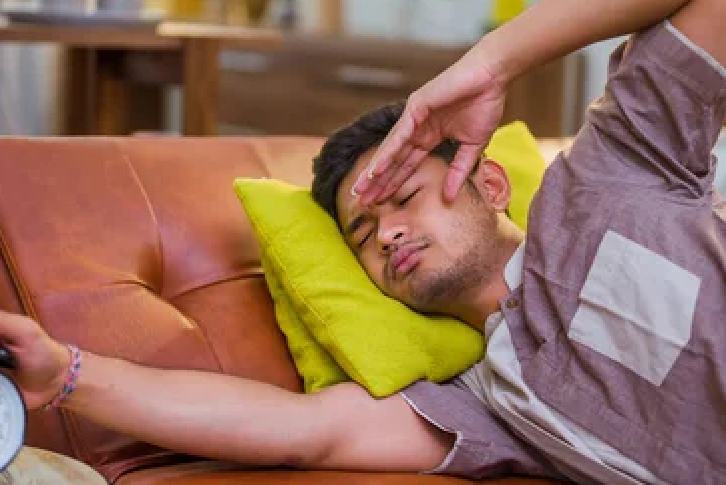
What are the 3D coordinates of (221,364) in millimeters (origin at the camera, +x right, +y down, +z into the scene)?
(-176, 153, 1807)

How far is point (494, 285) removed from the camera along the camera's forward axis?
1.77m

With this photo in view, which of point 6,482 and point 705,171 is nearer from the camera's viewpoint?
point 6,482

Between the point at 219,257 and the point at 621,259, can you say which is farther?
the point at 219,257

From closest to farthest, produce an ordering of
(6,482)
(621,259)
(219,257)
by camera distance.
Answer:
(6,482)
(621,259)
(219,257)

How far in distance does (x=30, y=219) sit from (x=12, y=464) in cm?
46

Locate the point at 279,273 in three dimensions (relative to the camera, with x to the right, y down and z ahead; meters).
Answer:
(-0.11, 0.04, 1.84)

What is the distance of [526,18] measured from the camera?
1.65 m

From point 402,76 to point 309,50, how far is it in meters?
0.46

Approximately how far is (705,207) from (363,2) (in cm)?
361

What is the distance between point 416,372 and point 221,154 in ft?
1.64

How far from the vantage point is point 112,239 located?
6.06 feet

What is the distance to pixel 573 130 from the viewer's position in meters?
4.32

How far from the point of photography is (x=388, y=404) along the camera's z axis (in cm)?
171

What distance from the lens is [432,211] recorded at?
1.73 m

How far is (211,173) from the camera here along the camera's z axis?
2.01m

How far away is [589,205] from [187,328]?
1.72ft

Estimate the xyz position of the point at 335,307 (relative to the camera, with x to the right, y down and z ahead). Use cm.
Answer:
(-3, 8, 175)

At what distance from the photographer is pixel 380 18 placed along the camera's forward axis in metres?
5.08

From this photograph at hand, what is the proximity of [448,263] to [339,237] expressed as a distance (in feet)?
0.56

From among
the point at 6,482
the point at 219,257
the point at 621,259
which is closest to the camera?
the point at 6,482

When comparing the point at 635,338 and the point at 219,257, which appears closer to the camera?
the point at 635,338

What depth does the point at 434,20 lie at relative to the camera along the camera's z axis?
4.85m
